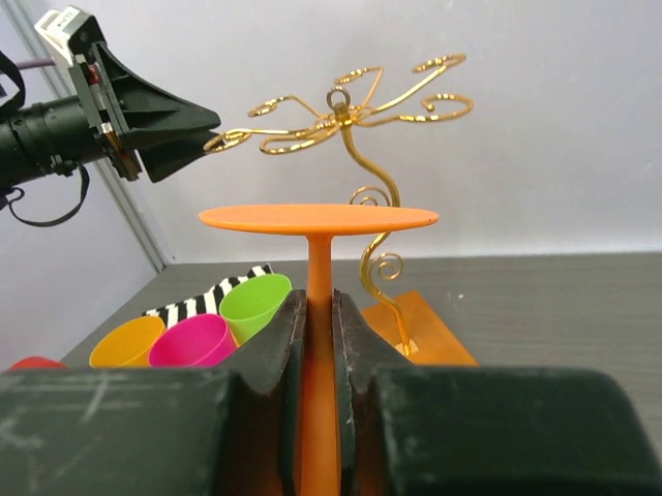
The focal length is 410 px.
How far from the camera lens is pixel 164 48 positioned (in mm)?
714

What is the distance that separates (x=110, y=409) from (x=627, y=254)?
0.708 m

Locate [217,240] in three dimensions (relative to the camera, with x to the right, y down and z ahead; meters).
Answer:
(-0.245, -0.028, 0.924)

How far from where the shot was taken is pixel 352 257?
0.795 meters

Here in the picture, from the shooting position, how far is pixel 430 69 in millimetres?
576

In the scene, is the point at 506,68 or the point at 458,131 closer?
the point at 506,68

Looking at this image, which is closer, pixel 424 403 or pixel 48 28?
pixel 424 403

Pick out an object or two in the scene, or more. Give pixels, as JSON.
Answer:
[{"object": "orange wine glass", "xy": [319, 217]}, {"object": "wine glass rack", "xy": [357, 115]}]

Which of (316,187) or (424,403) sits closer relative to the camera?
(424,403)

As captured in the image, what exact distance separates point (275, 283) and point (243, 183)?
393mm

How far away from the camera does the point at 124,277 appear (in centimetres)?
95.5

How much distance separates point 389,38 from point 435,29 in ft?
0.213

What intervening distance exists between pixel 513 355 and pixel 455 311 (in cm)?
11.0

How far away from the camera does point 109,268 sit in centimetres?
92.1

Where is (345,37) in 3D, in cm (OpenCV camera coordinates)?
(3.0, -31.7, 59.5)

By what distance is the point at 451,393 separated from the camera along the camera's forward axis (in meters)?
0.033

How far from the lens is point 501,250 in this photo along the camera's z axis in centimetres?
68.3

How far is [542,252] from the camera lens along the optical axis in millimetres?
635
